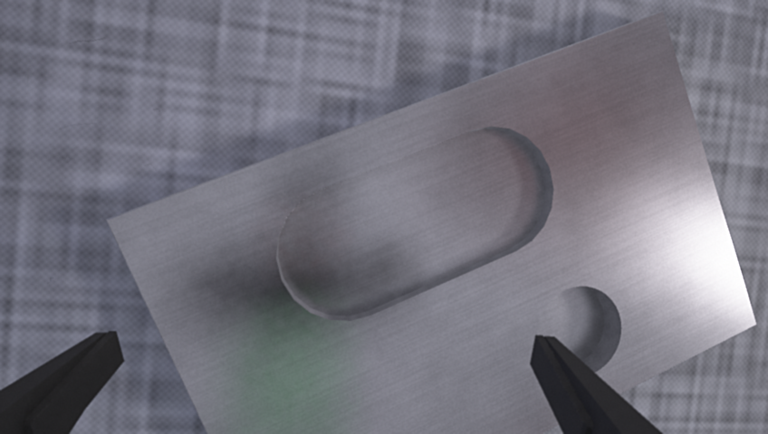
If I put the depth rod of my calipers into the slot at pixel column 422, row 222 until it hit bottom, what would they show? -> 0.6 cm
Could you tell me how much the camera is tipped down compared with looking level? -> 80°
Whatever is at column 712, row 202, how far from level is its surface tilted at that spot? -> 0°
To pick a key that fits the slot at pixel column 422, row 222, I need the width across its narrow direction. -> 4.8 cm
